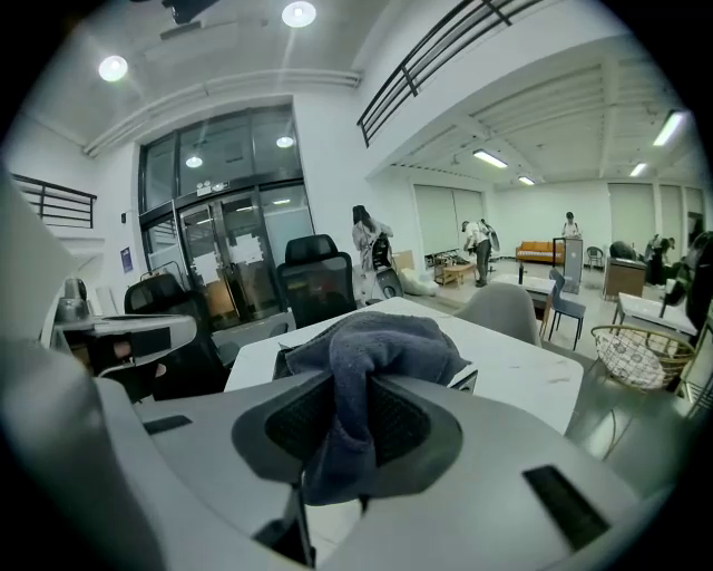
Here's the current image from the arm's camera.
Input: camera to the spot at pixel (248, 153) longer than camera to the spot at pixel (488, 201)?
Output: no
Input: Now find how far the spot at pixel (340, 374) is from the cloth at (367, 357). Measure in mm. Leave out the unit.
Output: 18
Input: How far is the cloth at (367, 357) from me, looking through this camera? Measure in mm. Leave out the unit.
Output: 92
Input: how far the spot at pixel (248, 153) from the spot at pixel (488, 201)
Measure in mm. Leave out the unit.
Output: 6534
Input: Looking at this photo, what's the depth of the spot at pixel (496, 336)? Measure in mm. Leave out the unit.
Output: 346
Input: Range to the spot at pixel (340, 374)? Measure in mm. Leave out the unit.
Output: 91
